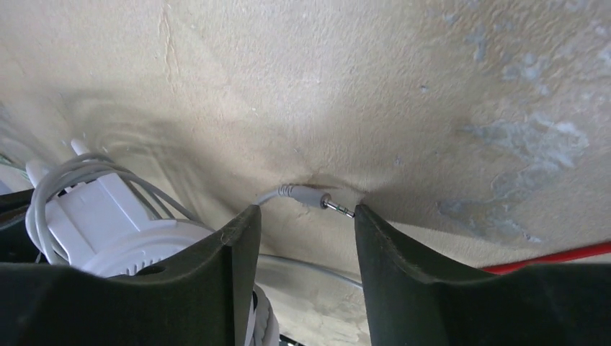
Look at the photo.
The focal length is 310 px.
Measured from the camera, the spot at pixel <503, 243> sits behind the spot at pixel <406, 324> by 54 mm.
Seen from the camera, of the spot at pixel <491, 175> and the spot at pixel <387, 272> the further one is the spot at pixel <491, 175>.
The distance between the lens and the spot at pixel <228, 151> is 172 mm.
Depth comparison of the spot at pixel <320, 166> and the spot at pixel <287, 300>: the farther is the spot at pixel <287, 300>.
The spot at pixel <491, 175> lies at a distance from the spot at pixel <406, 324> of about 66 mm.
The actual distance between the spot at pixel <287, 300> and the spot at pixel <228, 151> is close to 160 mm.
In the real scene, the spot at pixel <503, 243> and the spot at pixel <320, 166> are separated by 82 mm, point to point.
